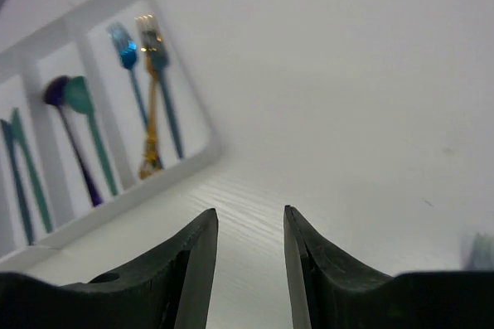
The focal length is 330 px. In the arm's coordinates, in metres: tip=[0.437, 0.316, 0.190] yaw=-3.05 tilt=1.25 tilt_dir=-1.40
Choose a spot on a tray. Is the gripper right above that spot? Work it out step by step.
Tray: pixel (73, 46)
Going straight down, the gripper lands at: (296, 255)
Gap right in the image ≈ -0.275 m
Gap up in the image ≈ 0.272 m
Image right, in the arm's axes = (cos(yaw), sin(yaw)) = (cos(-3.05), sin(-3.05)) = (-0.996, -0.091)
Image up, in the arm's axes = (-sin(yaw), cos(yaw)) = (0.091, -0.996)
Move = gap right × image right + gap up × image up = -0.275 × (-0.996, -0.091) + 0.272 × (0.091, -0.996) = (0.299, -0.246) m
Goal = tip + move = (0.437, 0.316) + (0.299, -0.246) = (0.736, 0.070) m
Distance to move = √(0.299² + (-0.246)²) = 0.387 m
Lined up (within 0.02 m)? 0.387 ≥ 0.02, so no
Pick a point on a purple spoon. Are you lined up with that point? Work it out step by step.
Purple spoon: pixel (53, 95)
Going straight down, the gripper lands at: (296, 255)
Gap right in the image ≈ -0.279 m
Gap up in the image ≈ 0.193 m
Image right, in the arm's axes = (cos(yaw), sin(yaw)) = (cos(-3.05), sin(-3.05)) = (-0.996, -0.091)
Image up, in the arm's axes = (-sin(yaw), cos(yaw)) = (0.091, -0.996)
Move = gap right × image right + gap up × image up = -0.279 × (-0.996, -0.091) + 0.193 × (0.091, -0.996) = (0.295, -0.167) m
Goal = tip + move = (0.437, 0.316) + (0.295, -0.167) = (0.732, 0.149) m
Distance to move = √(0.295² + (-0.167)²) = 0.339 m
Lined up (within 0.02 m)? 0.339 ≥ 0.02, so no
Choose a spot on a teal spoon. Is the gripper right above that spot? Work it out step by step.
Teal spoon: pixel (76, 96)
Going straight down, the gripper lands at: (296, 255)
Gap right in the image ≈ -0.244 m
Gap up in the image ≈ 0.186 m
Image right, in the arm's axes = (cos(yaw), sin(yaw)) = (cos(-3.05), sin(-3.05)) = (-0.996, -0.091)
Image up, in the arm's axes = (-sin(yaw), cos(yaw)) = (0.091, -0.996)
Move = gap right × image right + gap up × image up = -0.244 × (-0.996, -0.091) + 0.186 × (0.091, -0.996) = (0.260, -0.163) m
Goal = tip + move = (0.437, 0.316) + (0.260, -0.163) = (0.697, 0.153) m
Distance to move = √(0.260² + (-0.163)²) = 0.307 m
Lined up (within 0.02 m)? 0.307 ≥ 0.02, so no
